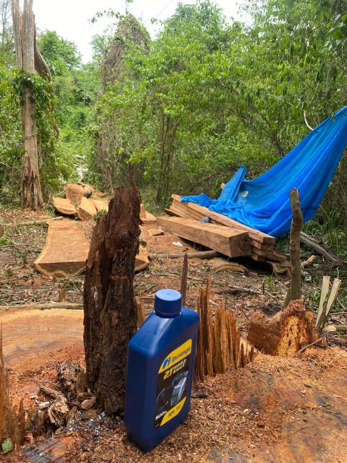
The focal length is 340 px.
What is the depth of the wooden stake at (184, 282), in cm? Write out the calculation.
Edges: (186, 253), (182, 304)
Real size: about 21.0 cm
Apparent size = sqrt((186 - 182)^2 + (304 - 253)^2) = 51 px
Depth = focal length * real size / apparent size = 340 * 21.0 / 51 = 140.0 cm
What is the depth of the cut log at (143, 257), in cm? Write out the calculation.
Edges: (140, 245), (137, 272)
Real size: about 34.4 cm
Apparent size = sqrt((140 - 137)^2 + (272 - 245)^2) = 27 px
Depth = focal length * real size / apparent size = 340 * 34.4 / 27 = 433.2 cm
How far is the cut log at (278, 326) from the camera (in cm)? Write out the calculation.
Edges: (247, 336), (317, 336)
Real size: about 33.5 cm
Apparent size = 317 - 247 = 70 px
Depth = focal length * real size / apparent size = 340 * 33.5 / 70 = 162.7 cm
